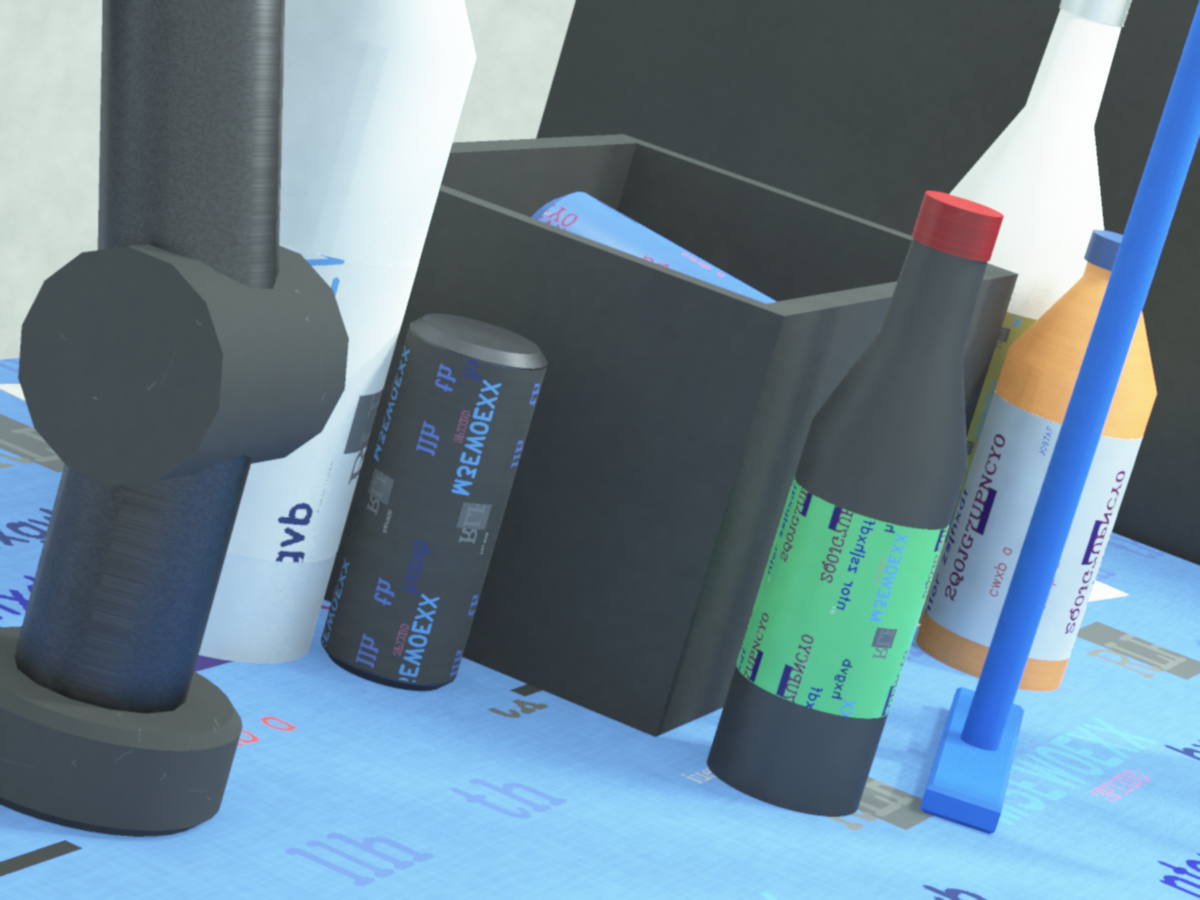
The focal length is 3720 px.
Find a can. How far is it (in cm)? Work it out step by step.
Position in the image: (433, 502)
Opposite edges: (381, 684), (484, 322)
Size in pixels = sqrt((484 - 381)^2 + (684 - 322)^2) = 376 px
True size: about 14.0 cm
Distance = focal length * true size / size in pixels = 3720 * 14.0 / 376 = 138.5 cm
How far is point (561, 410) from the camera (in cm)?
141.8
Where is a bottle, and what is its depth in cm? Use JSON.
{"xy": [1019, 479], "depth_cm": 162.5}
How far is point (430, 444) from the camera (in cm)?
135.8
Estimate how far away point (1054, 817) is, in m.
1.47
